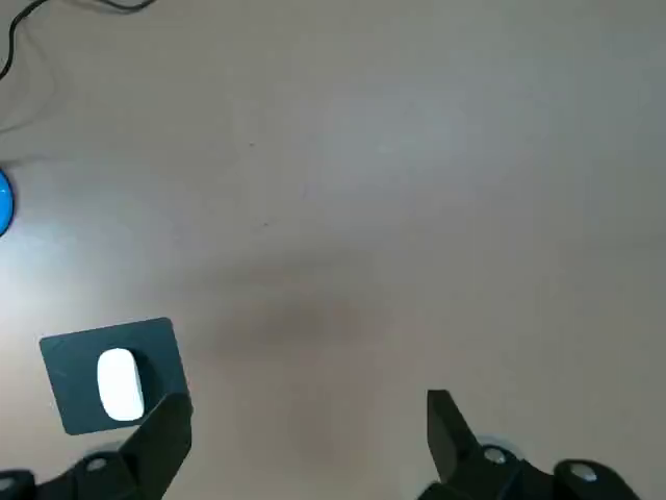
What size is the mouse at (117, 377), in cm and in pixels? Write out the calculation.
Actual span ≈ 11.2 cm
Edges: (112, 349), (126, 421)
Apparent span = sqrt((126 - 112)^2 + (421 - 349)^2) = 73 px
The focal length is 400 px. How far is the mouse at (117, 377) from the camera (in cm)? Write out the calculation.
Depth = focal length * actual span / apparent span = 400 * 11.2 / 73 = 61.4 cm
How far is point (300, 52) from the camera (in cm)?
54.2
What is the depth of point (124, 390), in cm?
58.9
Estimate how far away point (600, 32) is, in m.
0.531
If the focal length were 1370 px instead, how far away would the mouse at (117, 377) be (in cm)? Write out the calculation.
Depth = focal length * actual span / apparent span = 1370 * 11.2 / 73 = 210.2 cm
